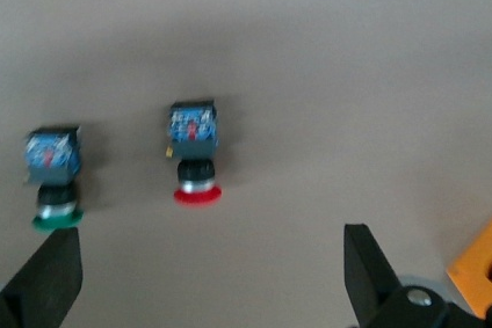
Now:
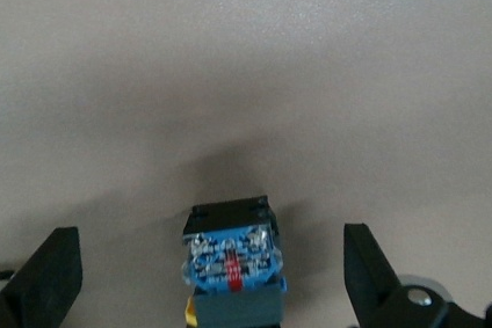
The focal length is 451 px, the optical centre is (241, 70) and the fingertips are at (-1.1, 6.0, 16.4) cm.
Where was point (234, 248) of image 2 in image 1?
[192, 119]
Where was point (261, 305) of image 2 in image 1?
[203, 149]
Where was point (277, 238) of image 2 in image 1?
[215, 117]
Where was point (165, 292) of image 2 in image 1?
[156, 140]
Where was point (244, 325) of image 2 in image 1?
[194, 157]
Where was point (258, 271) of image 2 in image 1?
[203, 132]
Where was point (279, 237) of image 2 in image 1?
[218, 118]
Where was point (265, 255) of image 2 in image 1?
[207, 125]
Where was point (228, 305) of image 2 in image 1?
[187, 147]
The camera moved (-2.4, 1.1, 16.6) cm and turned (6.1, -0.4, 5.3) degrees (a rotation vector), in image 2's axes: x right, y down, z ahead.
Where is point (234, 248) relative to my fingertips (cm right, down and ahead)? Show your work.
Same point in image 1: (192, 119)
Lens distortion: small
With the camera's turn undone = (192, 119) rotated by (-6.1, 0.4, -5.3) degrees = (201, 173)
Disparity in y = 173 - 248 = -75 px
Pixels from centre = 173 - 70 = 103 px
Depth = (focal length · move down - pixels from centre · move ahead) / disparity = (451 · 1.1 - 103 · 16.6) / (-75) = (496.1 - 1709.8) / (-75) = -1213.7 / (-75) = 16.2 cm
Right of the camera = (x - centre x) · depth / focal length = (234 - 241) · 16.2 / 451 = -0.3 cm
Down from the camera = (y - centre y) · depth / focal length = (248 - 70) · 16.2 / 451 = 6.4 cm
From the fingertips = (right, down, depth) - fingertips = (-0.3, 6.4, 16.2) - (-1.1, 6.0, 16.4) = (0.8, 0.4, -0.2) cm
Between the fingers? yes
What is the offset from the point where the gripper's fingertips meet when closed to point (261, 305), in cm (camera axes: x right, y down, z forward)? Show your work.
Same point in image 1: (203, 149)
Lens distortion: small
With the camera's turn undone = (203, 149) rotated by (-6.1, 0.4, -5.3) degrees = (215, 203)
Disparity in y = 203 - 305 = -102 px
Pixels from centre = 203 - 70 = 133 px
Depth = (focal length · move down - pixels from centre · move ahead) / disparity = (451 · 1.1 - 133 · 16.6) / (-102) = (496.1 - 2207.8) / (-102) = -1711.7 / (-102) = 16.8 cm
Right of the camera ≈ 0.7 cm
Down from the camera ≈ 8.9 cm
From the fingertips = (right, down, depth) - fingertips = (0.7, 8.9, 16.8) - (-1.1, 6.0, 16.4) = (1.8, 2.9, 0.4) cm
Between the fingers? no
